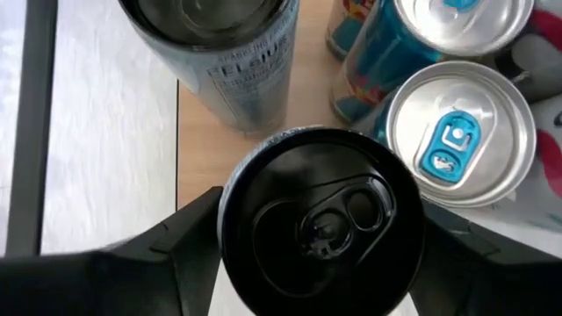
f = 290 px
(1) Which of these is closer to the viewer: point (165,160) or the black-topped can at (320,219)?
Solution: the black-topped can at (320,219)
(2) Find the depth of the dark-topped can at (211,35). Give it in centimeters. A rough figure will do. Spell it out.
Solution: eight centimetres
(3) What distance is point (75,176) from the camera at? Give it in centimeters. A rough figure will do. Spell it out.
Solution: twenty-eight centimetres
